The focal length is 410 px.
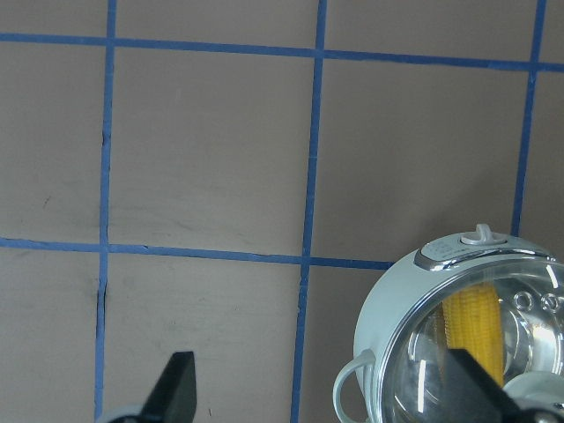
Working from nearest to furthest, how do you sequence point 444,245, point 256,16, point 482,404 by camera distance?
point 482,404
point 444,245
point 256,16

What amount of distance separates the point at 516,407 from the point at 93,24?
0.523m

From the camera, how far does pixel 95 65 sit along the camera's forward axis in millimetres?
465

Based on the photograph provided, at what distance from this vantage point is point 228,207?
0.474 m

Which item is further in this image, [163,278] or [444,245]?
[163,278]

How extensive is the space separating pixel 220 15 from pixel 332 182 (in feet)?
0.747

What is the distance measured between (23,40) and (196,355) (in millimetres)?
416

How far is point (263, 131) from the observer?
1.535ft

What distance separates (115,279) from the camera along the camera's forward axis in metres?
0.480

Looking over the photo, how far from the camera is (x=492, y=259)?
355 millimetres

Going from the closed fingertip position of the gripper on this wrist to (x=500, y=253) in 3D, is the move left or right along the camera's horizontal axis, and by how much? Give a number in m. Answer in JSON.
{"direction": "right", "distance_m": 0.180}

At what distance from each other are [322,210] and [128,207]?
0.227 m

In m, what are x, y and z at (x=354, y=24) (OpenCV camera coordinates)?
(0.078, -0.210, 0.459)

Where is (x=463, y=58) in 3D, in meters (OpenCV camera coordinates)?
(0.200, -0.172, 0.460)

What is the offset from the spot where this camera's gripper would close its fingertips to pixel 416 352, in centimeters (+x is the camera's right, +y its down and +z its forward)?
(12.2, 8.8, 25.8)

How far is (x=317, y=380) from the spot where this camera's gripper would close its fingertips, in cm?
35.6

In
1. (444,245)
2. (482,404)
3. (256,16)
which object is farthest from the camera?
(256,16)

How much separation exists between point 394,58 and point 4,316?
547mm

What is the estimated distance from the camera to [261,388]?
1.596 ft

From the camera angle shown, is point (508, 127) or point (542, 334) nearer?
point (542, 334)

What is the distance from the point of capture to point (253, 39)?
461 mm

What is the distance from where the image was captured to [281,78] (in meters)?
0.464

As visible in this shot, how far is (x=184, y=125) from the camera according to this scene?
46.8 centimetres

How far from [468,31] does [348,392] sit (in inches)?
17.35

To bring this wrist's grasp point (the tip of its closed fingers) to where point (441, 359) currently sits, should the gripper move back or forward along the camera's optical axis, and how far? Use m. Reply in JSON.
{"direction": "forward", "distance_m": 0.258}

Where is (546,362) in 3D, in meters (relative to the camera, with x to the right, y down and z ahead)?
(0.273, 0.159, 0.424)

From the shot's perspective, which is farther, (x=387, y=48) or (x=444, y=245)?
(x=387, y=48)
